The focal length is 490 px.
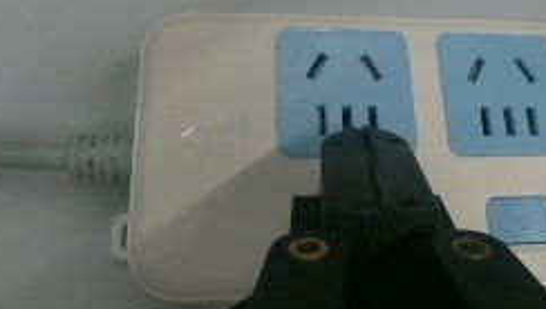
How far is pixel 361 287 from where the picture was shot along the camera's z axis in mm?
76

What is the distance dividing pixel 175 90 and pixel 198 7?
53 millimetres

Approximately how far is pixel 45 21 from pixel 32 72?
0.058ft

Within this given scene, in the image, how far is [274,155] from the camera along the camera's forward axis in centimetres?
11.5

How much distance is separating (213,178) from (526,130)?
0.08 m

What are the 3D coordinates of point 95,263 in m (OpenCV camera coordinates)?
(-0.048, 0.029, 0.138)

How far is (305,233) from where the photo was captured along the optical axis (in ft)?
0.25

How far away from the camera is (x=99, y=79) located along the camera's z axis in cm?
15.3

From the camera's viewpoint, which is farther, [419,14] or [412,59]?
[419,14]

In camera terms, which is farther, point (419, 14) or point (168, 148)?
point (419, 14)

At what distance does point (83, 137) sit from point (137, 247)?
0.03 meters

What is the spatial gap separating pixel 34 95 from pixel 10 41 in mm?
20

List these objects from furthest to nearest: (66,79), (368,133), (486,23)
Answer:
(66,79)
(486,23)
(368,133)

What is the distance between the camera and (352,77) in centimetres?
12.1

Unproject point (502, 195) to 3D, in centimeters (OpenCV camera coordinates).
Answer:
(5.6, 1.0, 11.5)

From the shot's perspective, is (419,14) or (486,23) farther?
(419,14)

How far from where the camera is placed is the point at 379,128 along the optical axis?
0.12m

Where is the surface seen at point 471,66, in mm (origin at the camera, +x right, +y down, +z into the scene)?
(52, -23, 123)

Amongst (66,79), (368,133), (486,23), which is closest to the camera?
(368,133)

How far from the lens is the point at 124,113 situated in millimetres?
150

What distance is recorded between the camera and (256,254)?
11.0 cm

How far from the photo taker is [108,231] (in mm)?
140
